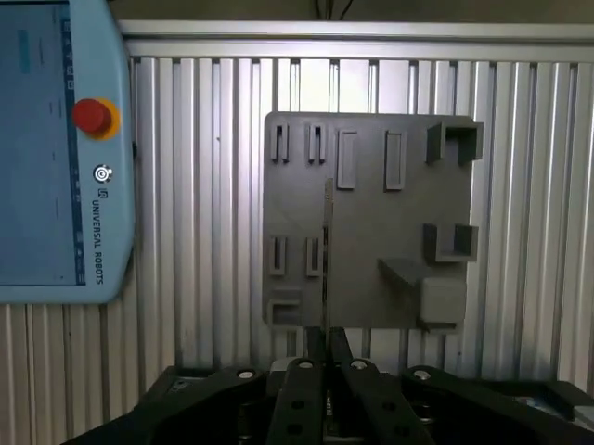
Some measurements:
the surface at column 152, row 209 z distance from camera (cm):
37.6
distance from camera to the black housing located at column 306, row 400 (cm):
8.8
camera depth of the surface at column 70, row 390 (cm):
39.0
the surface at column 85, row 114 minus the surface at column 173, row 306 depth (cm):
-6.7
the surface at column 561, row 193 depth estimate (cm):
37.2
